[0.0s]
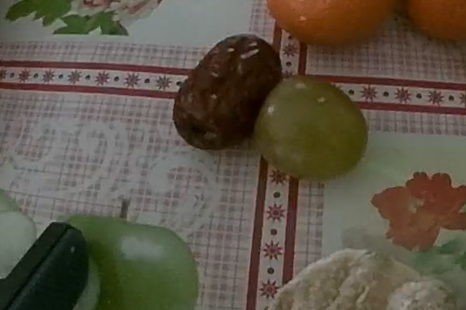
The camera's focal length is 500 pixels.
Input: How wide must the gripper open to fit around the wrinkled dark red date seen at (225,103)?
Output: 0.019 m
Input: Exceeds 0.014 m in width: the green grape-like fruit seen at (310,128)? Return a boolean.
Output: true
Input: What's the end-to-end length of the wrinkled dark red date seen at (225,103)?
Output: 0.031 m
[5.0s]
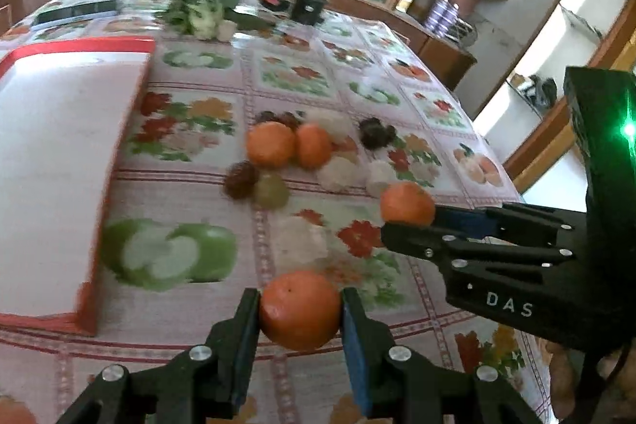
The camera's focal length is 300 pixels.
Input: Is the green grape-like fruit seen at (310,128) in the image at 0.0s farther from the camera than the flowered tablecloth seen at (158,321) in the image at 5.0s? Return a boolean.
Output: false
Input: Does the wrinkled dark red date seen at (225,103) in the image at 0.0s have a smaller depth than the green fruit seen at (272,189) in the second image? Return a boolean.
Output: true
